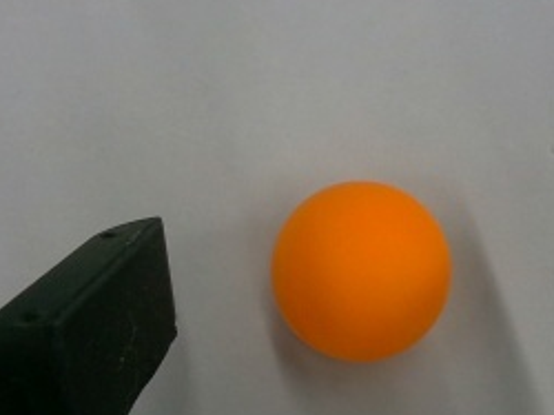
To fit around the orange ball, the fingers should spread 1.5 in.
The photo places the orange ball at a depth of 3.7 in.
